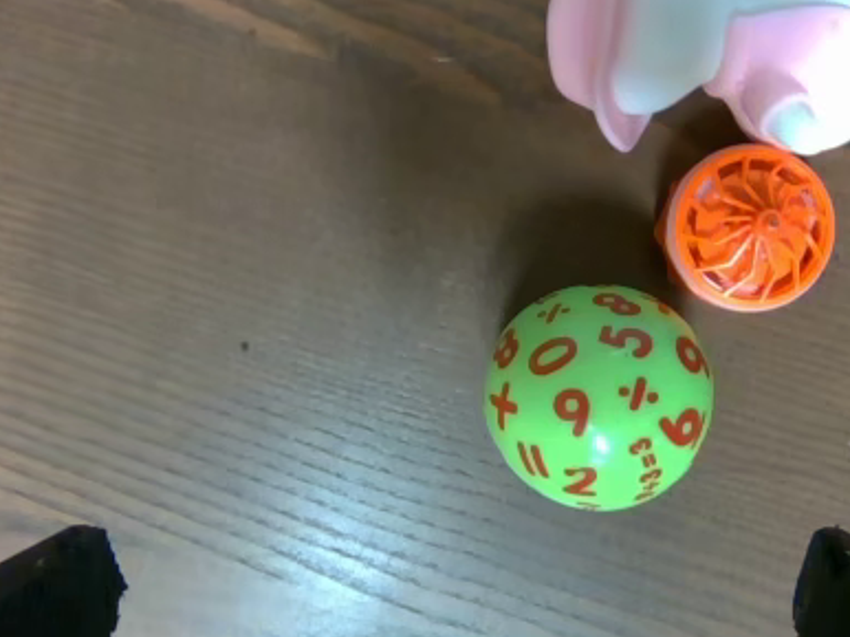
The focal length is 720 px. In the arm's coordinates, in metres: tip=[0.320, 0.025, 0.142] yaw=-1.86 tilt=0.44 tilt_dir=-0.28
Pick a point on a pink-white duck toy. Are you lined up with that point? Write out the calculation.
Pink-white duck toy: at (787, 38)
Spot straight below the gripper: (443, 406)
Gap right in the picture ≈ 0.094 m
Gap up in the picture ≈ 0.109 m
Picture right, in the arm's axes = (cos(yaw), sin(yaw)) = (cos(-1.86), sin(-1.86)) = (-0.285, -0.958)
Picture up, in the arm's axes = (-sin(yaw), cos(yaw)) = (0.958, -0.285)
Move = gap right × picture right + gap up × picture up = 0.094 × (-0.285, -0.958) + 0.109 × (0.958, -0.285) = (0.078, -0.121) m
Target = tip + move = (0.320, 0.025) + (0.078, -0.121) = (0.398, -0.096) m
Length of the move = √(0.078² + (-0.121)²) = 0.144 m
Lined up (within 0.02 m)? 0.144 ≥ 0.02, so no
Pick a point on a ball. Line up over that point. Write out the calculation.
Ball: at (602, 371)
Spot straight below the gripper: (443, 406)
Gap right in the picture ≈ 0.041 m
Gap up in the picture ≈ 0.019 m
Picture right, in the arm's axes = (cos(yaw), sin(yaw)) = (cos(-1.86), sin(-1.86)) = (-0.285, -0.958)
Picture up, in the arm's axes = (-sin(yaw), cos(yaw)) = (0.958, -0.285)
Move = gap right × picture right + gap up × picture up = 0.041 × (-0.285, -0.958) + 0.019 × (0.958, -0.285) = (0.007, -0.045) m
Target = tip + move = (0.320, 0.025) + (0.007, -0.045) = (0.327, -0.020) m
Length of the move = √(0.007² + (-0.045)²) = 0.046 m
Lined up before the move (within 0.02 m)? 0.046 ≥ 0.02, so no
